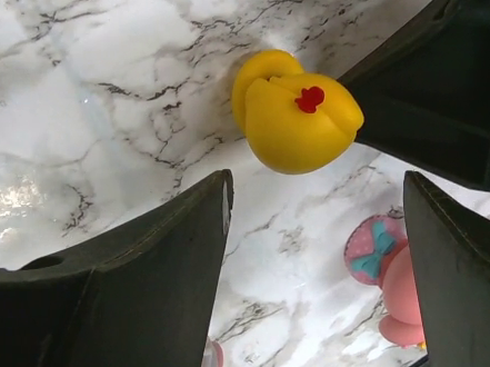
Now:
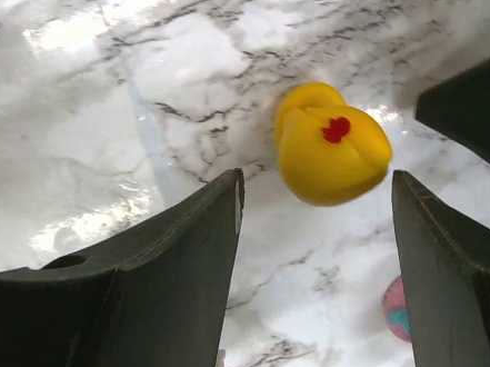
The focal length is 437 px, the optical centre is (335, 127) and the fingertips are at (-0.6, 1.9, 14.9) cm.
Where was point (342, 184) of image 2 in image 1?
[316, 152]
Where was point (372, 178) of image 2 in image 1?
[344, 144]
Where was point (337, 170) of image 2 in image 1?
[312, 140]
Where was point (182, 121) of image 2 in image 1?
[131, 101]
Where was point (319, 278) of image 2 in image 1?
[284, 240]
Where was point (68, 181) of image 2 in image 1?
[6, 178]
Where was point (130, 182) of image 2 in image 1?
[79, 171]
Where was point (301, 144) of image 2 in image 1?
[272, 116]
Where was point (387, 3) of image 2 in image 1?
out of view
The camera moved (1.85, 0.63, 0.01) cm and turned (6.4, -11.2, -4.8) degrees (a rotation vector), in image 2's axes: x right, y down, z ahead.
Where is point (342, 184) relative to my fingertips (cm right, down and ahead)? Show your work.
Same point in image 1: (316, 152)
Lens distortion: small
Without the rotation = (316, 152) rotated by (-6.4, 11.2, 4.8) degrees = (398, 204)
Disparity in x = 398 − 342 = 56 px
Pixels from centre = 398 − 335 = 63 px
Depth = (focal length × move right − pixels from centre × move ahead) ÷ disparity = (437 × 1.85 − 63 × 0.01) ÷ 56 = (808.45 − 0.63) ÷ 56 = 807.82 ÷ 56 = 14.4 cm
Right of the camera = (x − centre x) × depth ÷ focal length = (342 − 335) × 14.4 ÷ 437 = 0.2 cm
Down from the camera = (y − centre y) × depth ÷ focal length = (184 − 127) × 14.4 ÷ 437 = 1.9 cm
Offset = (right, down, depth) − fingertips = (0.2, 1.9, 14.4) − (-0.6, 1.9, 14.9) = (0.8, 0.0, -0.5) cm
Would closing now pinch that exact spot? yes
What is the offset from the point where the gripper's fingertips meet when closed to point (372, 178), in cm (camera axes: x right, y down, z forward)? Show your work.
Same point in image 1: (344, 144)
Lens distortion: small
Without the rotation = (344, 144) rotated by (-6.4, 11.2, 4.8) degrees = (428, 199)
Disparity in x = 428 − 372 = 56 px
Pixels from centre = 428 − 335 = 93 px
Depth = (focal length × move right − pixels from centre × move ahead) ÷ disparity = (437 × 1.85 − 93 × 0.01) ÷ 56 = (808.45 − 0.93) ÷ 56 = 807.52 ÷ 56 = 14.4 cm
Right of the camera = (x − centre x) × depth ÷ focal length = (372 − 335) × 14.4 ÷ 437 = 1.2 cm
Down from the camera = (y − centre y) × depth ÷ focal length = (178 − 127) × 14.4 ÷ 437 = 1.7 cm
Offset = (right, down, depth) − fingertips = (1.2, 1.7, 14.4) − (-0.6, 1.9, 14.9) = (1.8, -0.2, -0.5) cm
Would closing now pinch that exact spot? yes
